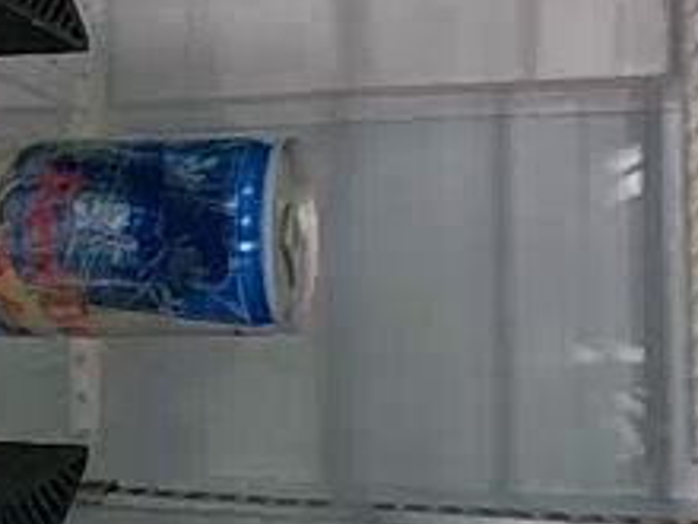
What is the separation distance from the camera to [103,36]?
34.0 cm

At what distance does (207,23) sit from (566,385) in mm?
244

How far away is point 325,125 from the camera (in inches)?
13.16

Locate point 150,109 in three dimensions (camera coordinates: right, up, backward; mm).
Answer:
(-99, 76, -341)

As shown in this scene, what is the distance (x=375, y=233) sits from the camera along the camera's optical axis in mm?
334

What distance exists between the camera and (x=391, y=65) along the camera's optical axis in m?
0.32

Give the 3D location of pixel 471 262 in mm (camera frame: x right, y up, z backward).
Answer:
(58, 0, -329)

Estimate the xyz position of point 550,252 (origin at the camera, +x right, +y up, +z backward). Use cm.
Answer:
(9.4, 0.5, -32.3)

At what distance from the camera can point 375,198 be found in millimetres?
333

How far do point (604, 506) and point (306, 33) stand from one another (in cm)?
25.3

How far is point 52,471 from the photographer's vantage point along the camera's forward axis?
0.494 feet

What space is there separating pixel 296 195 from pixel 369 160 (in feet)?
0.54

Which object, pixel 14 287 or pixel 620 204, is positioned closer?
pixel 14 287

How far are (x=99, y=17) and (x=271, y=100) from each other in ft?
0.33

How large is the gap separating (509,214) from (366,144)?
0.248 ft

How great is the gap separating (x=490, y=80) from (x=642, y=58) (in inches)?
2.61

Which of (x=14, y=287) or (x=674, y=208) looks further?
(x=674, y=208)

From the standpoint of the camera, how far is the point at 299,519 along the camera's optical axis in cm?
29.1

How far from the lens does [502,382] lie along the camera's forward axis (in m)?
0.33

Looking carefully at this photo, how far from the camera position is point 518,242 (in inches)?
12.81

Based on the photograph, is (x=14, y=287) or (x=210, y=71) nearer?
(x=14, y=287)
